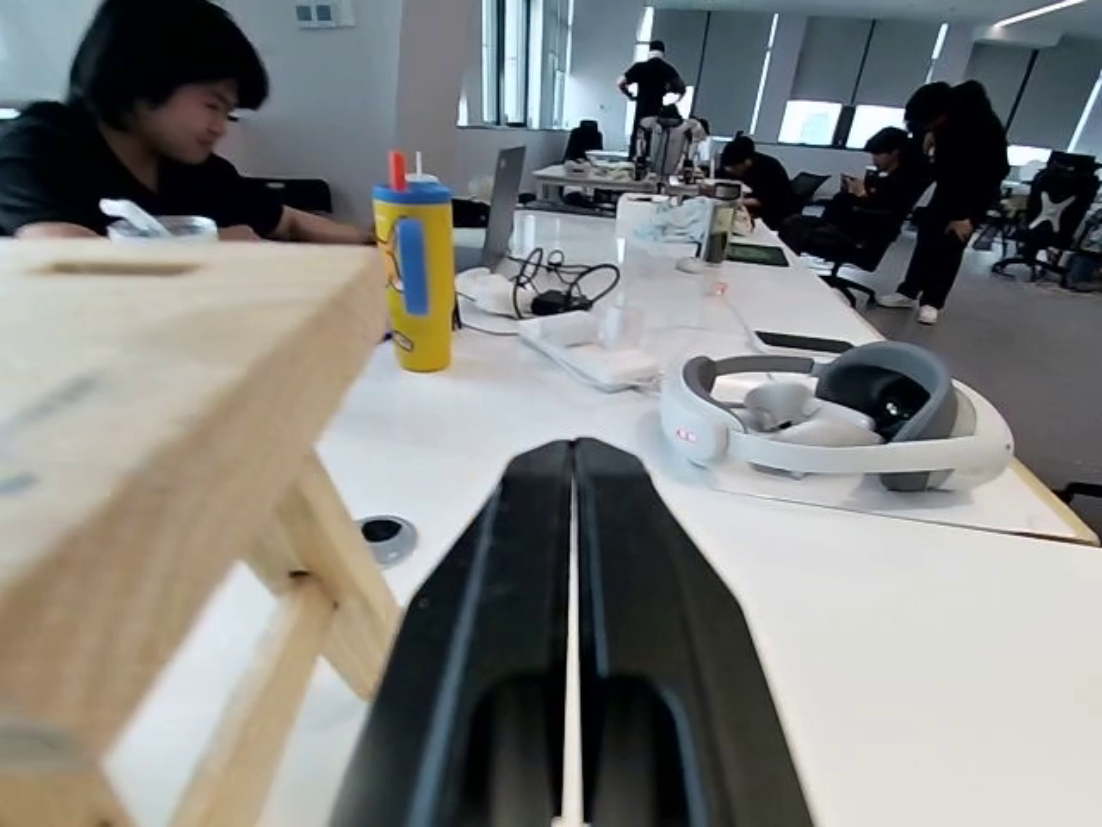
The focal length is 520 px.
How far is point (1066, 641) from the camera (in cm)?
33.5
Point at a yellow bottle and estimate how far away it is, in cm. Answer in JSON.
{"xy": [415, 214], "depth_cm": 54.5}
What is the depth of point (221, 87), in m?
0.866
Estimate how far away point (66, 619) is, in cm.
7.4
